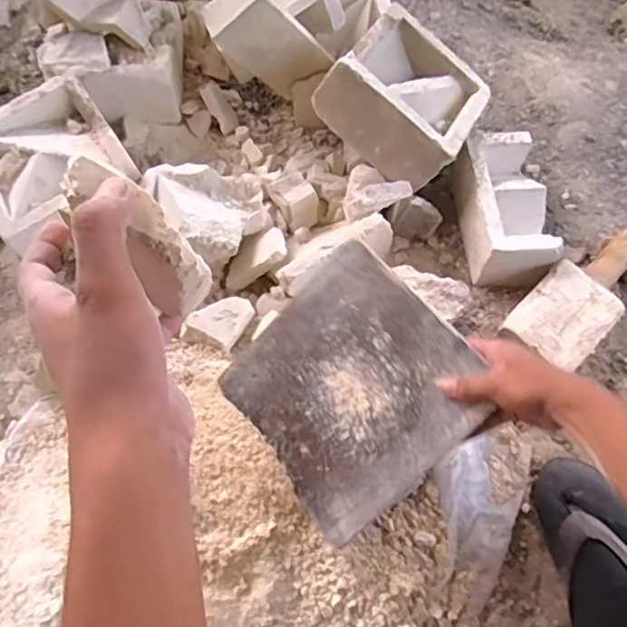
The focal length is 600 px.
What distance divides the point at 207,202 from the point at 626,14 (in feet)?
3.713

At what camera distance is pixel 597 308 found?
785 mm

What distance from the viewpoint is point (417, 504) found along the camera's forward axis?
27.79 inches

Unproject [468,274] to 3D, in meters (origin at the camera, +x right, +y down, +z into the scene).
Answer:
(0.229, -0.058, 0.878)

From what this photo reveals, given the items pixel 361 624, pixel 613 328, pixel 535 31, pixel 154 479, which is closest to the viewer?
pixel 154 479

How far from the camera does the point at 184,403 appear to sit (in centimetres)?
28.5

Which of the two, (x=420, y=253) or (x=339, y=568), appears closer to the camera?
(x=339, y=568)

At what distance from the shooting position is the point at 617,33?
132.3 cm

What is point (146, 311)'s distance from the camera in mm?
261

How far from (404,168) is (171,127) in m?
0.406

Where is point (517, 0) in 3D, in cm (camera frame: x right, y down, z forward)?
(46.6, -71.4, 136.2)

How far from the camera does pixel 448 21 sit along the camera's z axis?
109.0cm

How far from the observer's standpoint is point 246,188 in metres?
0.845

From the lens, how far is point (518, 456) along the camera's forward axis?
74.3 centimetres

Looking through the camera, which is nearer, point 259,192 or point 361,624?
point 361,624

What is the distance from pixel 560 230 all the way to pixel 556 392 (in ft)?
1.502

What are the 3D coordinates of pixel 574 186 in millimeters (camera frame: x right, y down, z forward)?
(408, -199, 932)

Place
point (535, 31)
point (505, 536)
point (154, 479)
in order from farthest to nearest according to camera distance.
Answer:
point (535, 31), point (505, 536), point (154, 479)

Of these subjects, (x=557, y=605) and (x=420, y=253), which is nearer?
(x=557, y=605)

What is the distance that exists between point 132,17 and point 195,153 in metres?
0.221

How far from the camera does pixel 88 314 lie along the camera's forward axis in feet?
0.822

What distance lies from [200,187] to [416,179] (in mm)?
302

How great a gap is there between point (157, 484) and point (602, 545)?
0.571 metres
